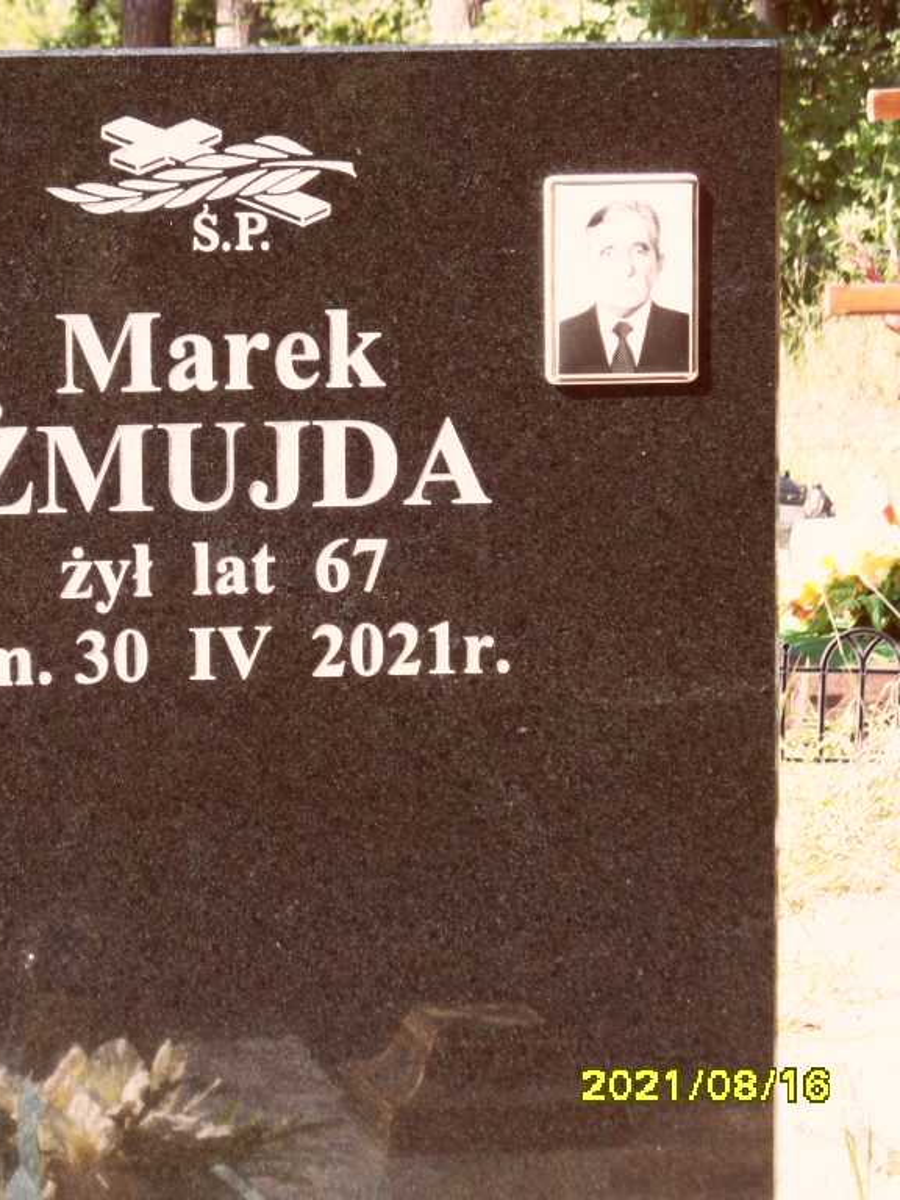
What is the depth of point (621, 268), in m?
2.694
